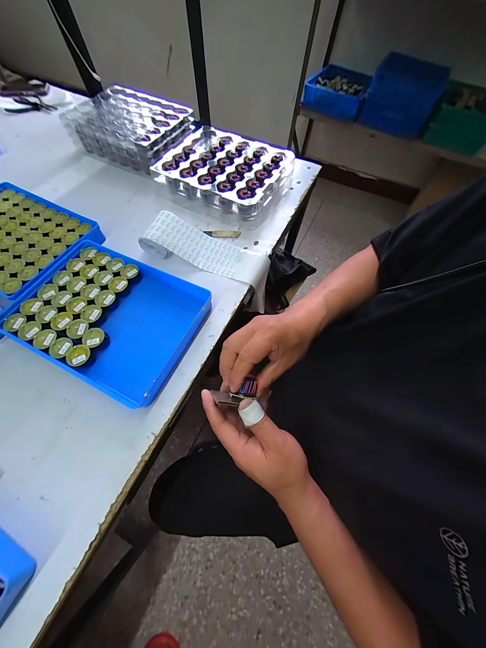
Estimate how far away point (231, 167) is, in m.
0.53
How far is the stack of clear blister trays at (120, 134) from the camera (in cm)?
63.2
